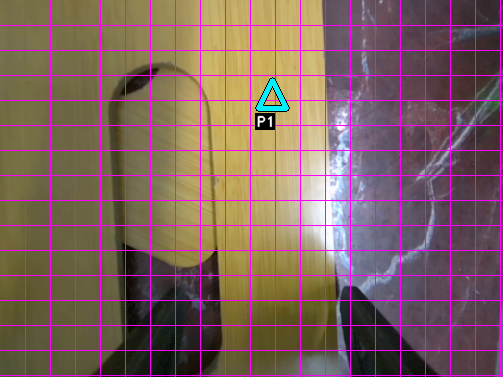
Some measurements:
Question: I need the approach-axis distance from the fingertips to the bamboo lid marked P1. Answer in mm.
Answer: About 34 mm

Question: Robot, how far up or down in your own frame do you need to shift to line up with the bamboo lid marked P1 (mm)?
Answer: Up 66 mm

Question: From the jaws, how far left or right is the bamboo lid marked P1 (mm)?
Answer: Right 4 mm

